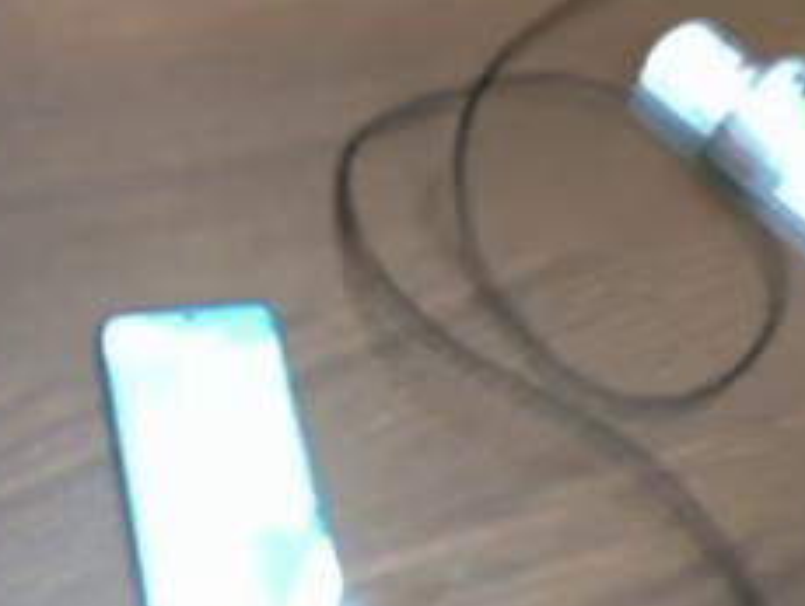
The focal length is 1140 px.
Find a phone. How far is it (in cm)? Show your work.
Position in the image: (236, 562)
Endpoints: (130, 517), (313, 487)
Apparent size = sqrt((313 - 130)^2 + (517 - 487)^2) = 185 px
Physical size ≈ 7.5 cm
Depth = focal length * physical size / apparent size = 1140 * 7.5 / 185 = 46.2 cm
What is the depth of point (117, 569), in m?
0.453
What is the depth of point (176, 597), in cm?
45.2
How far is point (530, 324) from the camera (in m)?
0.576
